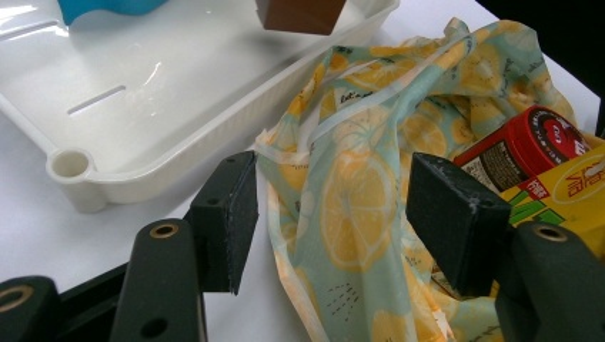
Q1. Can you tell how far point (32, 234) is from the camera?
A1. around 143 mm

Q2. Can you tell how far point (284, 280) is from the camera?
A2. around 158 mm

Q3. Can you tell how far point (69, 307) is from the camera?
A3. around 62 mm

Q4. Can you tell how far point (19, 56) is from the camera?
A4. around 178 mm

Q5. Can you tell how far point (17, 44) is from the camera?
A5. around 181 mm

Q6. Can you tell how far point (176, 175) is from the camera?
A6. around 166 mm

